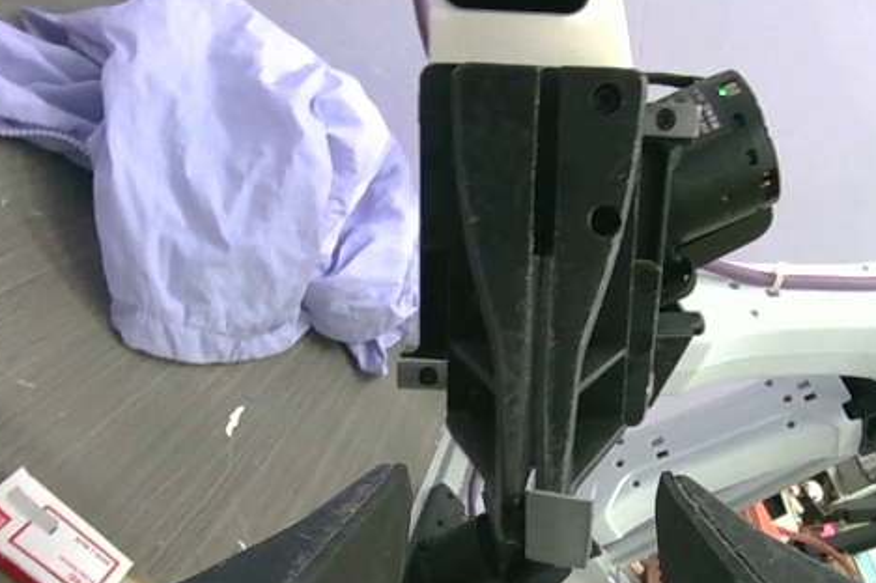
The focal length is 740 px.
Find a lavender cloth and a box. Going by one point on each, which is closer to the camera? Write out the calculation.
Lavender cloth: at (254, 189), depth ≈ 46.6 cm
Box: at (23, 529), depth ≈ 32.3 cm
Compare the depths: 32.3 < 46.6
Closer to the camera: box
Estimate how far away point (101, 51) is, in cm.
48.1
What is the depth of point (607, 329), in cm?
21.0
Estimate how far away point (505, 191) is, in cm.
18.3
